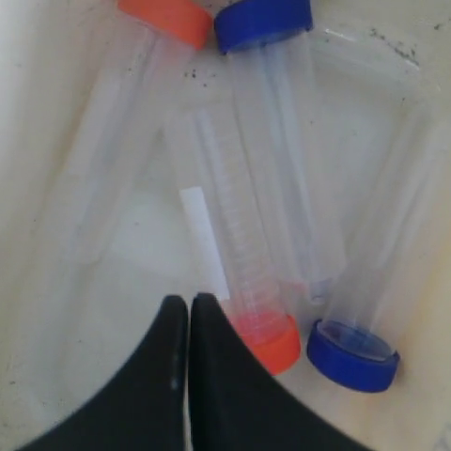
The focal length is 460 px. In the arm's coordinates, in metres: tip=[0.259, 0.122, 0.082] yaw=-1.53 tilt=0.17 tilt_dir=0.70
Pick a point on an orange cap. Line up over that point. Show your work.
Orange cap: pixel (179, 18)
Spot straight below the gripper: (207, 241)
Error right in the image: about -0.011 m
Error up in the image: about 0.085 m
Image right, in the arm's axes = (cos(yaw), sin(yaw)) = (cos(-1.53), sin(-1.53)) = (0.041, -0.999)
Image up, in the arm's axes = (-sin(yaw), cos(yaw)) = (0.999, 0.041)
Move = error right * image right + error up * image up = -0.011 * (0.041, -0.999) + 0.085 * (0.999, 0.041) = (0.084, 0.014) m
New position = tip + move = (0.259, 0.122) + (0.084, 0.014) = (0.343, 0.136) m
Distance to move = sqrt(0.084^2 + 0.014^2) = 0.085 m
Already lined up (within 0.02 m)? 0.085 >= 0.02, so no
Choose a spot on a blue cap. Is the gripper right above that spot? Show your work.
Blue cap: pixel (246, 23)
Spot straight below the gripper: (207, 241)
Error right in the image: about 0.012 m
Error up in the image: about 0.084 m
Image right, in the arm's axes = (cos(yaw), sin(yaw)) = (cos(-1.53), sin(-1.53)) = (0.041, -0.999)
Image up, in the arm's axes = (-sin(yaw), cos(yaw)) = (0.999, 0.041)
Move = error right * image right + error up * image up = 0.012 * (0.041, -0.999) + 0.084 * (0.999, 0.041) = (0.084, -0.009) m
New position = tip + move = (0.259, 0.122) + (0.084, -0.009) = (0.343, 0.113) m
Distance to move = sqrt(0.084^2 + (-0.009)^2) = 0.084 m
Lined up (within 0.02 m)? 0.084 >= 0.02, so no
